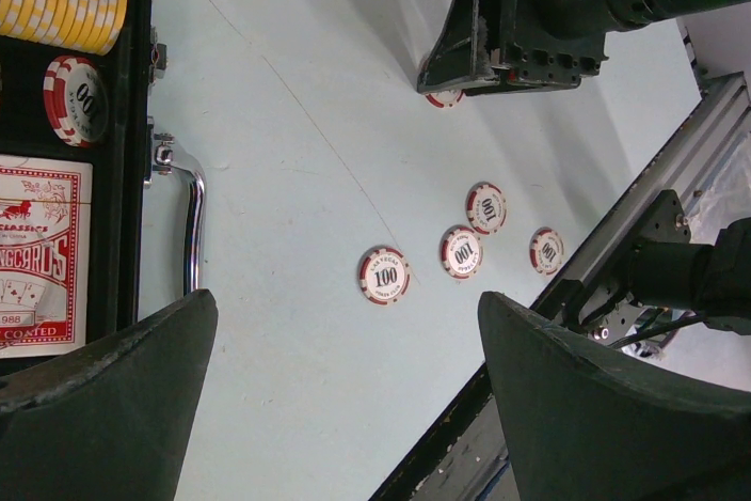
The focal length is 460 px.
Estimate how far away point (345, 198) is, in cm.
30.8
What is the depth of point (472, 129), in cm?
35.9
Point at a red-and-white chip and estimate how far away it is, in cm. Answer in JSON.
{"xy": [385, 266], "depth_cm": 32.4}
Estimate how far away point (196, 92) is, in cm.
26.1
